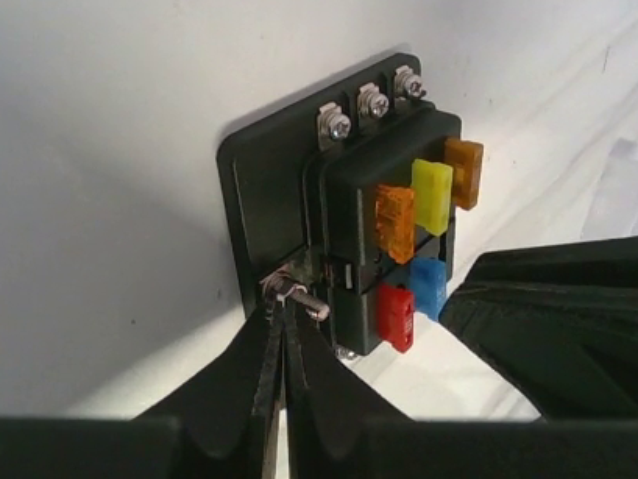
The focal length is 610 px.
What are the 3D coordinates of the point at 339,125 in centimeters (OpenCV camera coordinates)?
(0.5, -2.7, 14.3)

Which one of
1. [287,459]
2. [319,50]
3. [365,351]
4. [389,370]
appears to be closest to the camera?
[287,459]

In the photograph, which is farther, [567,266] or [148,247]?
[567,266]

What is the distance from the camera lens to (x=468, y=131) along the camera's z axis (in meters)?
0.211

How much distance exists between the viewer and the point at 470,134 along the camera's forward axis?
0.213m

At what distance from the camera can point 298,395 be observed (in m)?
0.088

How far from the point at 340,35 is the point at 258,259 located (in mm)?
57

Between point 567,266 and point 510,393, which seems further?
point 510,393

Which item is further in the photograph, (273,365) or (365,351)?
(365,351)

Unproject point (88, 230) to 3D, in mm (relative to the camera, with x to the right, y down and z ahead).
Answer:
(-43, -2, 112)

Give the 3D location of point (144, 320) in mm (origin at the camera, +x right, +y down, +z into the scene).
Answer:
(-38, 17, 129)

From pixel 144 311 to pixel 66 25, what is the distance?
6.0 centimetres

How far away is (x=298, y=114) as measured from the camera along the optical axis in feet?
0.448

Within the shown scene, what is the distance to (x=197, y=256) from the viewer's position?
0.135 meters

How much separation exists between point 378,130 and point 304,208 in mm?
28

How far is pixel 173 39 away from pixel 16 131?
1.32 inches

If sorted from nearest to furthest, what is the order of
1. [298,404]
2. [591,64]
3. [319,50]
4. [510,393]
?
[298,404], [319,50], [591,64], [510,393]

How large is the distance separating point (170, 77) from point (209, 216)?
0.032 m

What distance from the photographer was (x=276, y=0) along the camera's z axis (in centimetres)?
12.7

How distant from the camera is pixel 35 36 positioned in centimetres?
9.2

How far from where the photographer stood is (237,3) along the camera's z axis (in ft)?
0.393

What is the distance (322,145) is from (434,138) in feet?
0.100

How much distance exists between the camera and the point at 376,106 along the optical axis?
0.150 metres
